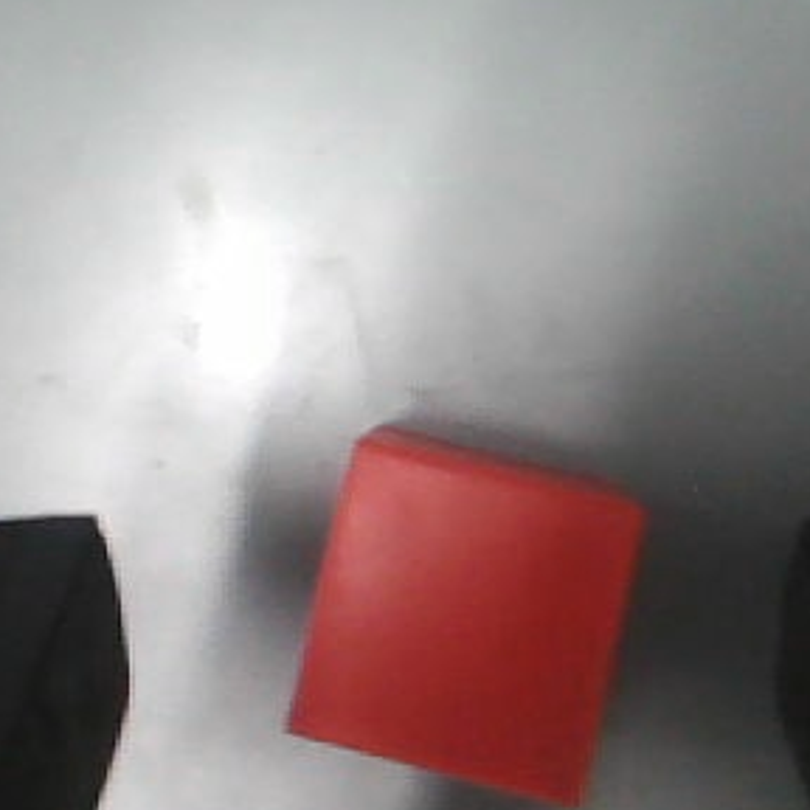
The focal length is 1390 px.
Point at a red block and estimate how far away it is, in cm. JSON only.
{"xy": [473, 569], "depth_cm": 16.6}
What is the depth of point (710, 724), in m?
0.205
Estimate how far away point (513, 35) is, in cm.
21.1
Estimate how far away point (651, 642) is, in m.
0.205
